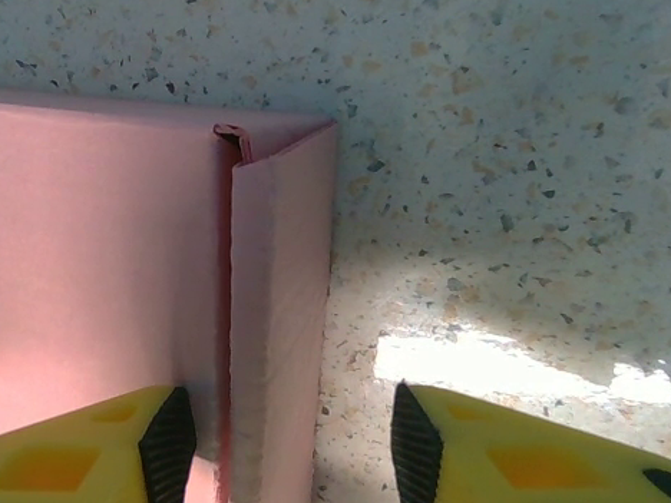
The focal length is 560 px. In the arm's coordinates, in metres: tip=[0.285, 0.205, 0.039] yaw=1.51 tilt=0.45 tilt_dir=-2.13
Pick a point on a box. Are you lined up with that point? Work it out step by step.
Box: pixel (37, 242)
Going straight down, the gripper lands at: (290, 413)
Offset right in the image ~ -0.044 m
Offset up in the image ~ 0.027 m
Image right, in the arm's axes = (cos(yaw), sin(yaw)) = (cos(1.51), sin(1.51)) = (0.061, 0.998)
Image up, in the arm's axes = (-sin(yaw), cos(yaw)) = (-0.998, 0.061)
Move = offset right * image right + offset up * image up = -0.044 * (0.061, 0.998) + 0.027 * (-0.998, 0.061) = (-0.030, -0.042) m
New position = tip + move = (0.285, 0.205) + (-0.030, -0.042) = (0.255, 0.163) m
Length of the move = sqrt((-0.030)**2 + (-0.042)**2) = 0.052 m
Lined up (within 0.02 m)? 0.052 >= 0.02, so no
